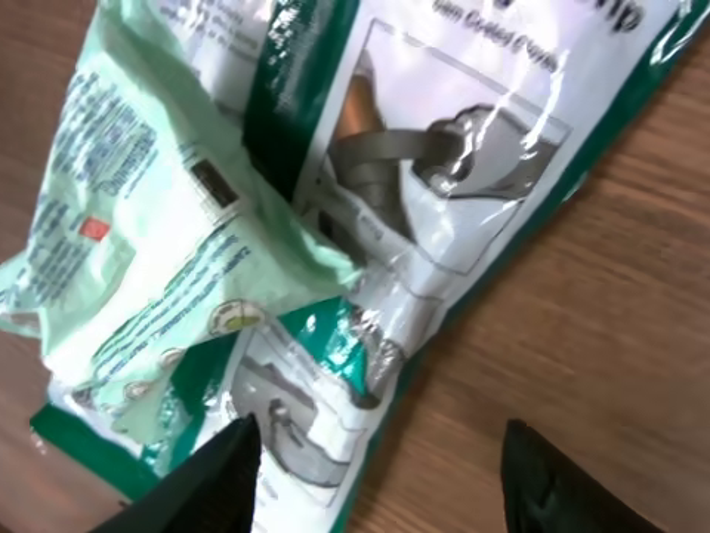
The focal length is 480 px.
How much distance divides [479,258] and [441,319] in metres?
0.020

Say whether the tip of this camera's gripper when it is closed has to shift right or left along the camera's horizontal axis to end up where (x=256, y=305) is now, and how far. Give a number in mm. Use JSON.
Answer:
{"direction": "left", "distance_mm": 26}

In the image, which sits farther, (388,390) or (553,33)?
(388,390)

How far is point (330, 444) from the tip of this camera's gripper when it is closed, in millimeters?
57

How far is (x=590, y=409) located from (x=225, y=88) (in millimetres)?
130

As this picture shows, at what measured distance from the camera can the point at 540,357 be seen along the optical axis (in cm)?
12.6

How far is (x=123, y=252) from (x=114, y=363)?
0.029 meters

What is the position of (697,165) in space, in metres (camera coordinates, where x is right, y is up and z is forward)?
(0.073, 0.021, 0.097)

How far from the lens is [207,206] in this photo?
97 millimetres

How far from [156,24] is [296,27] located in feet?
0.101

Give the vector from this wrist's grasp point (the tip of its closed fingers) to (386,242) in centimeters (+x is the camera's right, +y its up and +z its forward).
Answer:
(0.3, 4.1, 2.1)

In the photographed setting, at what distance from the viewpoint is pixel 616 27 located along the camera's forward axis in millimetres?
87

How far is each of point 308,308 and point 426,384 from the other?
0.043 metres

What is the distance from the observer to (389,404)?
0.453ft

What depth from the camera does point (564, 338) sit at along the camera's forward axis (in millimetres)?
122

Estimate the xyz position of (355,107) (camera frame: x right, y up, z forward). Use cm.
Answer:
(0.0, 3.7, 11.3)

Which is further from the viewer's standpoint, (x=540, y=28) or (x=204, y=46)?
(x=204, y=46)

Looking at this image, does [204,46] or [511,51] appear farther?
[204,46]

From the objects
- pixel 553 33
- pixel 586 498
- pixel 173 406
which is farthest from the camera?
pixel 173 406

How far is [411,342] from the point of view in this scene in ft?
0.396

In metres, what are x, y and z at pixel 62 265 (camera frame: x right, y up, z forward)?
(-0.069, 0.000, 0.117)

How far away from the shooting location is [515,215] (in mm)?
104

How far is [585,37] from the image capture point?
3.51 inches

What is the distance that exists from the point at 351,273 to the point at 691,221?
7.6cm

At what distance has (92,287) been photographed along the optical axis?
4.61 inches

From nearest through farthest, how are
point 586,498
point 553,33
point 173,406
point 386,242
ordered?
point 586,498
point 553,33
point 386,242
point 173,406

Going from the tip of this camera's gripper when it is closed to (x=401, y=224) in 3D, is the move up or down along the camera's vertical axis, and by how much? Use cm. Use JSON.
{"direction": "up", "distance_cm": 4.5}
